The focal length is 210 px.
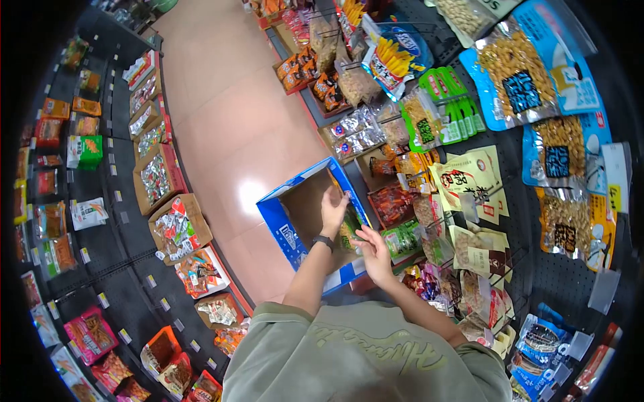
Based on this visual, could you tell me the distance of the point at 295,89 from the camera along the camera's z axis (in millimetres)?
937

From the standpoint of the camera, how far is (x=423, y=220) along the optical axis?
2.612ft

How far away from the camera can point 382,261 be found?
388 mm

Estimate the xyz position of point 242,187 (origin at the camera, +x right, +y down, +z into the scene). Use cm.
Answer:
(-59.9, -15.3, 129.6)

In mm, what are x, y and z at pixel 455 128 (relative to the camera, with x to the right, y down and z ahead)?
(248, -164, 333)

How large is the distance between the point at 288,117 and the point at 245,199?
1.992 ft

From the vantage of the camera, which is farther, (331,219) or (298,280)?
(331,219)

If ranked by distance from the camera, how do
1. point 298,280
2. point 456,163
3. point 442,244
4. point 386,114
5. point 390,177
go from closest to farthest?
point 298,280
point 456,163
point 386,114
point 442,244
point 390,177

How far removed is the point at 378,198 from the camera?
39.38 inches

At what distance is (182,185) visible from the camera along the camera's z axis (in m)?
1.012

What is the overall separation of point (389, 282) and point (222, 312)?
120.1 cm

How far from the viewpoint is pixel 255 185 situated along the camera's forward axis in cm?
124.8

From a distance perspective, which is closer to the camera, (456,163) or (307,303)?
(307,303)

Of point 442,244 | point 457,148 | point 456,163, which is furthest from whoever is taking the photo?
point 442,244

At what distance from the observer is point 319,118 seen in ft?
3.304

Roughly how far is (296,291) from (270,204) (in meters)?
0.258

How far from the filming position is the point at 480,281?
357 mm

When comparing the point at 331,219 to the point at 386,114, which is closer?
the point at 331,219

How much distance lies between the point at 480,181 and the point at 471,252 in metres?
0.210

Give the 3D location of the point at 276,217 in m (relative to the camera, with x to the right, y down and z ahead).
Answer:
(-0.148, 0.019, 0.542)

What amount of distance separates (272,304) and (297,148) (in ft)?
3.103

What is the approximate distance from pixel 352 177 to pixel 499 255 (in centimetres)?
79.4

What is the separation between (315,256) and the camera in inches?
17.14
